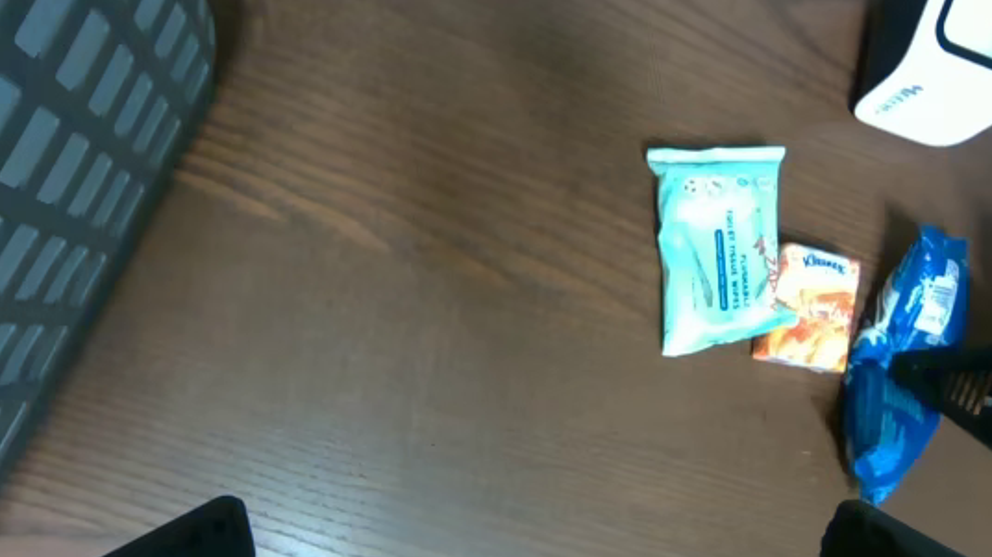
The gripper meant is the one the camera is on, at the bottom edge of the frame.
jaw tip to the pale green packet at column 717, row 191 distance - 31.6 centimetres
